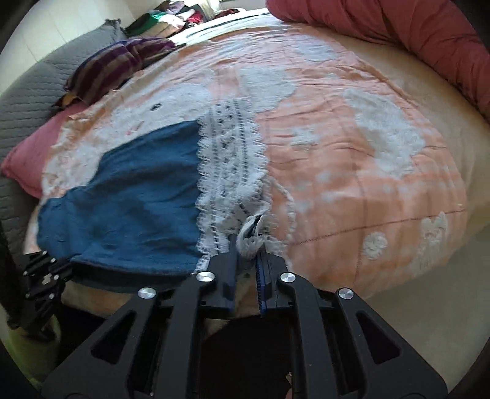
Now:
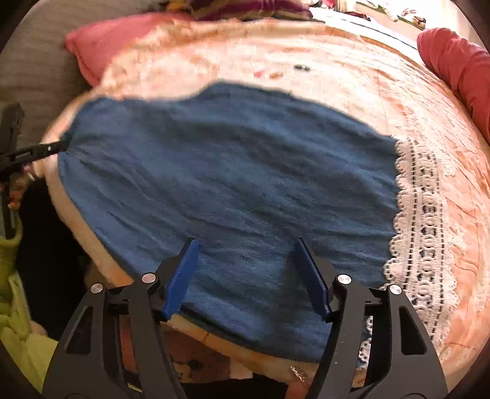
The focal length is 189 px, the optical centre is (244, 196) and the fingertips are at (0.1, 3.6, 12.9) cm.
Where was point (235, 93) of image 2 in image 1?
[111, 158]
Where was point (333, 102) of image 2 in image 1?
[171, 120]
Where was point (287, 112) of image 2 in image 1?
[136, 151]
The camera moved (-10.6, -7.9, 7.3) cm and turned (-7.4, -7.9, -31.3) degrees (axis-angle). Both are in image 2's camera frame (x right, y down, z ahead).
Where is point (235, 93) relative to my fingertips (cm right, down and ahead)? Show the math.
Same point in image 1: (111, 158)
Lens distortion: too large to triangulate
Estimated depth ≈ 18.9 cm
Right of the camera ≈ -1.0 cm
Down from the camera ≈ -11.4 cm
From the fingertips = (right, down, depth) - fingertips = (-1.0, -11.4, 18.9) - (0.1, 3.6, 12.9) = (-1.1, -15.0, 6.0) cm
Between the fingers? no
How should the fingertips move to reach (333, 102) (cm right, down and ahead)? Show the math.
Same point in image 1: (171, 120)
Lens distortion: too large to triangulate
Estimated depth ≈ 20.4 cm
Right of the camera ≈ 11.5 cm
Down from the camera ≈ -12.1 cm
From the fingertips = (right, down, depth) - fingertips = (11.5, -12.1, 20.4) - (0.1, 3.6, 12.9) = (11.4, -15.7, 7.5) cm
Between the fingers? no
